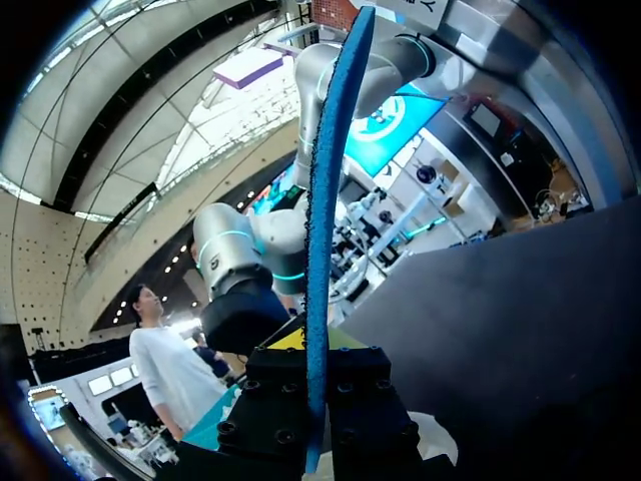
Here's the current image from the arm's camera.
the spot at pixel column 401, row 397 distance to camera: 24 centimetres
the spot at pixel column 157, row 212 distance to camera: 520 centimetres
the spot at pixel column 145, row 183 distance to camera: 452 centimetres
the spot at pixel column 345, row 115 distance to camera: 5 centimetres
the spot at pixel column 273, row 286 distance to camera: 39 centimetres
